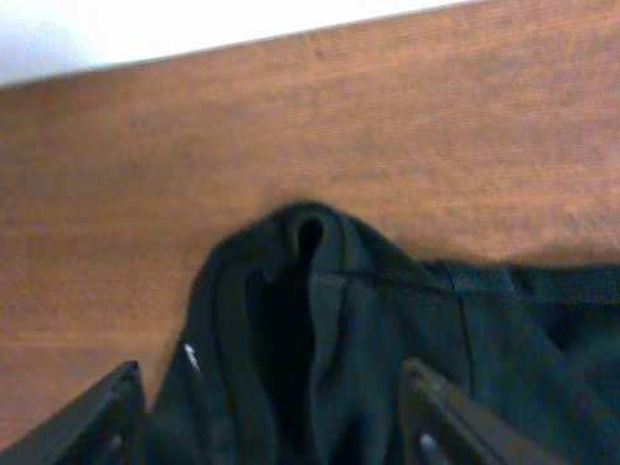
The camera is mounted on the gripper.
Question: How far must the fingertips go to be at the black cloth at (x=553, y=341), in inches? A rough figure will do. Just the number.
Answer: 5

